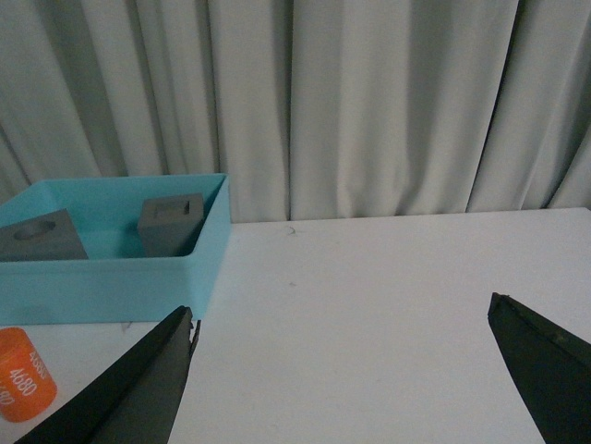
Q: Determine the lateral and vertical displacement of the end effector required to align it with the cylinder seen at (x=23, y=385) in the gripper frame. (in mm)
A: left: 260, down: 226
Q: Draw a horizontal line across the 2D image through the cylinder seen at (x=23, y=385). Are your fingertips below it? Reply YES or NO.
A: NO.
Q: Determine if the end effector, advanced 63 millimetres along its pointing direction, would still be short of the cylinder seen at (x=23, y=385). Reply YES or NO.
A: YES.
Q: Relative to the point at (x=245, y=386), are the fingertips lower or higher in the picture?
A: Higher.
